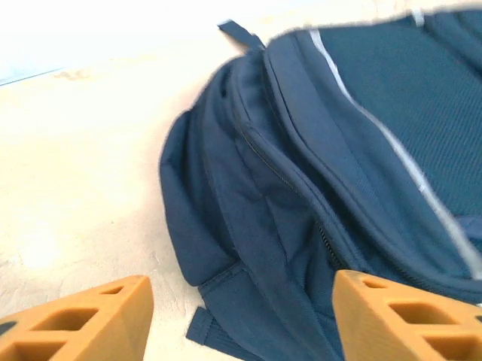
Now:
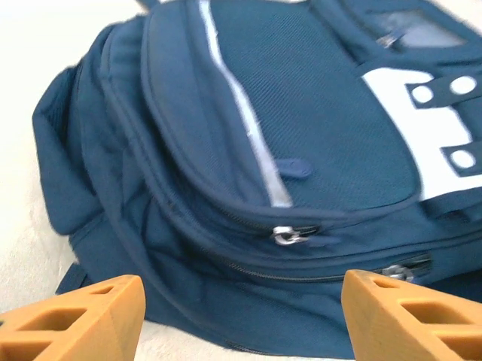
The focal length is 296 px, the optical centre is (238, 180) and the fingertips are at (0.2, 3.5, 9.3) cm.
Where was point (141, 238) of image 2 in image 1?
[308, 301]
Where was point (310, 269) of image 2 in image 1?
out of view
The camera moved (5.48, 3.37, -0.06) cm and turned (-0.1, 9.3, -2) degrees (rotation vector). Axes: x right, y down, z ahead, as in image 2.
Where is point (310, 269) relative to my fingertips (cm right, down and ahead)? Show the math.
Same point in image 1: out of view, so can't triangulate
Estimated depth ≈ 14.7 cm
Right of the camera = (x - centre x) * depth / focal length = (310 - 238) * 14.7 / 296 = 3.6 cm
Down from the camera = (y - centre y) * depth / focal length = (269 - 180) * 14.7 / 296 = 4.4 cm
Offset = (right, down, depth) - fingertips = (3.6, 4.4, 14.7) - (0.2, 3.5, 9.3) = (3.4, 0.9, 5.4) cm
Between the fingers? no
